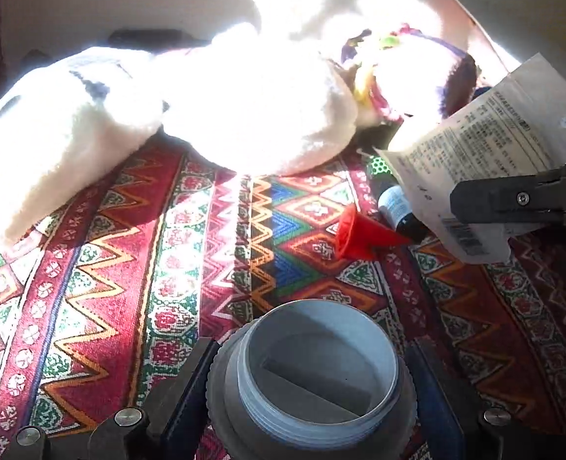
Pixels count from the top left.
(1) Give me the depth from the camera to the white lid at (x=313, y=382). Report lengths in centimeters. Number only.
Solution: 9.1
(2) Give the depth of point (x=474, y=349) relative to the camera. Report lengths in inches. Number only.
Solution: 5.0
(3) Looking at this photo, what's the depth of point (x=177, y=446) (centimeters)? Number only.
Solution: 6.7
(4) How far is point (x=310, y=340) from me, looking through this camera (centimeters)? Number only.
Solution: 9.9
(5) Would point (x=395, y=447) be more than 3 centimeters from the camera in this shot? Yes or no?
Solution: Yes
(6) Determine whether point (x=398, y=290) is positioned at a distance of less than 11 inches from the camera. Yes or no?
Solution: Yes
